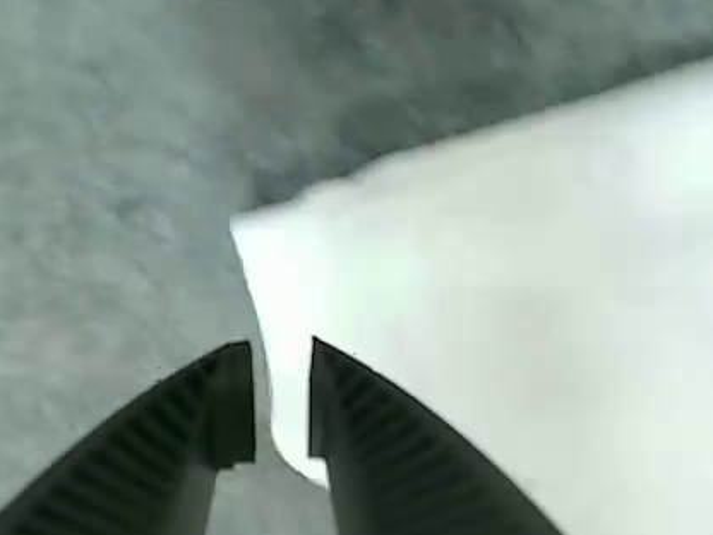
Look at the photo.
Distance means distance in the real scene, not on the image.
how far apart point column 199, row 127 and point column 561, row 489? They're about 12.4 centimeters apart.
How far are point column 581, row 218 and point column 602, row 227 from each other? Close to 0.5 centimeters.
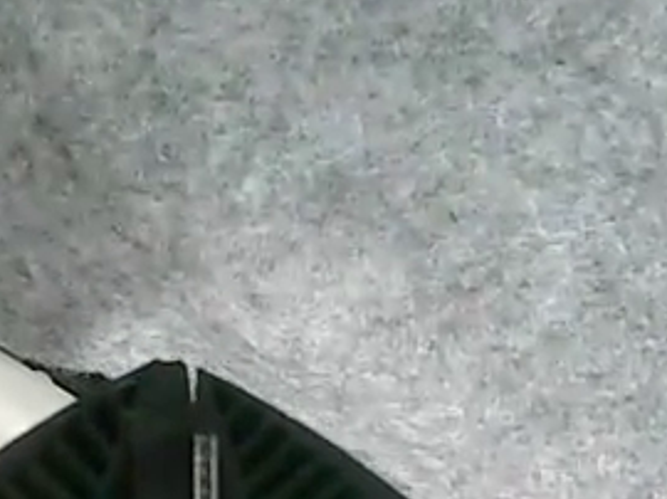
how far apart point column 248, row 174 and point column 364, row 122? They're about 2.2 centimeters apart.
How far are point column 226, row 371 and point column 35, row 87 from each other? Close to 6.5 centimeters.
